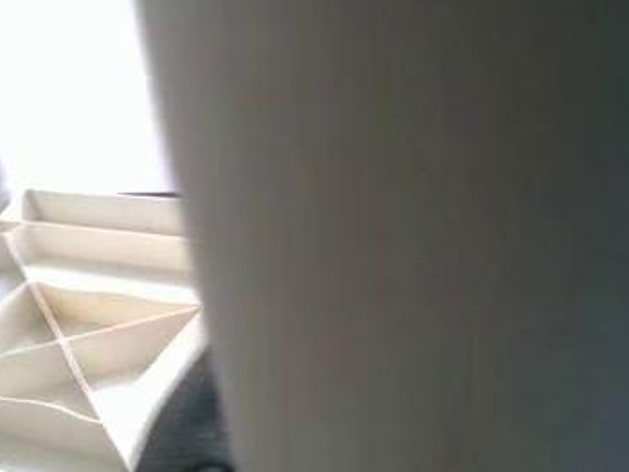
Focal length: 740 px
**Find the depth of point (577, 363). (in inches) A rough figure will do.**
Approx. 2 in.

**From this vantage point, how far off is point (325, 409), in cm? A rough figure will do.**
Approx. 7 cm.

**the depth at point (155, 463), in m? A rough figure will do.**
Approx. 0.08 m.

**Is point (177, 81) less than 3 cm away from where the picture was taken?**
No.

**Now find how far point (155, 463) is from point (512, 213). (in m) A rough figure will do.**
Approx. 0.05 m.

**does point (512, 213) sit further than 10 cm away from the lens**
No.

